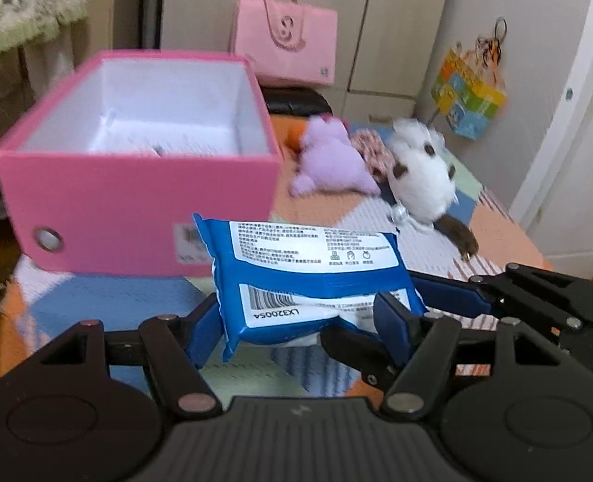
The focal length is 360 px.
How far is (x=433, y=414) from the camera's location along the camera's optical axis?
0.197 ft

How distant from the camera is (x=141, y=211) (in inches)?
8.78

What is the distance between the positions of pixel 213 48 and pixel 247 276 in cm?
108.8

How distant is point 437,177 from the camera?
367 mm

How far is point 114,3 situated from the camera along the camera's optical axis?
0.876 metres

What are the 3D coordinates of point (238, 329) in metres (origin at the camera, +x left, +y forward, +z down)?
(0.023, 0.137, 0.035)

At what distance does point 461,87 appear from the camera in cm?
99.0

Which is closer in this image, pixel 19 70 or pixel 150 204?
pixel 150 204

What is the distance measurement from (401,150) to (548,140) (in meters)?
0.690

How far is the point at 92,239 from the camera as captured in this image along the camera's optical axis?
0.230 meters

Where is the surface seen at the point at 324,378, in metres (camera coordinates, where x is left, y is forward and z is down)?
(-0.020, 0.244, 0.100)

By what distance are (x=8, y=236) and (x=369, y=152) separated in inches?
53.25

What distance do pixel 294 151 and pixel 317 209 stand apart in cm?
12.7

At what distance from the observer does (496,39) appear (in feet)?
2.936

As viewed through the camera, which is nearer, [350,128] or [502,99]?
[350,128]

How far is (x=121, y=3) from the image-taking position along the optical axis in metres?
0.914

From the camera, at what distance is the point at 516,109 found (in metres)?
0.891

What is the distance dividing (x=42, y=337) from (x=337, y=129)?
384mm

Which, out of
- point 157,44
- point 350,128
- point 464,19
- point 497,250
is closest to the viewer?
point 497,250

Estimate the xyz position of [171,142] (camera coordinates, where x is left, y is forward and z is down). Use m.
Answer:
(0.164, 0.432, -0.128)

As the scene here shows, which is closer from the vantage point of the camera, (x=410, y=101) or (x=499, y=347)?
(x=499, y=347)

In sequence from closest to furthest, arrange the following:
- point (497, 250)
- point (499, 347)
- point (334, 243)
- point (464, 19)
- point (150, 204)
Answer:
point (499, 347), point (334, 243), point (150, 204), point (497, 250), point (464, 19)

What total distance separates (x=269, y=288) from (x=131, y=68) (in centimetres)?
40.5
